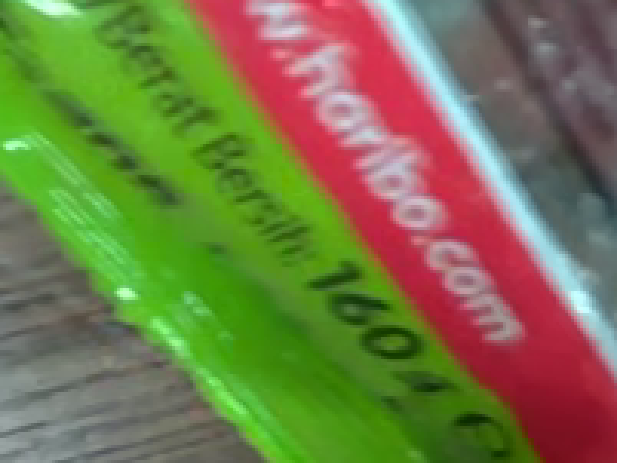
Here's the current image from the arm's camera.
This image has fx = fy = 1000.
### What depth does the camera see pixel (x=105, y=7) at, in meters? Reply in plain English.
Measured from the camera, pixel (x=105, y=7) is 0.067 m away.

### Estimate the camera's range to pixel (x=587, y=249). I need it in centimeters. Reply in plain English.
The range from the camera to pixel (x=587, y=249) is 7.6 cm.

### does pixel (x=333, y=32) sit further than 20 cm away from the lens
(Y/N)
N.

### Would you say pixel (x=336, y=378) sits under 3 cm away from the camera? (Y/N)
N.

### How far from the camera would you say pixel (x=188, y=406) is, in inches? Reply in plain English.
From where the picture was taken, pixel (x=188, y=406) is about 3.4 in away.

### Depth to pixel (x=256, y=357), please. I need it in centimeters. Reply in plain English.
The distance from the camera to pixel (x=256, y=357) is 8.2 cm.

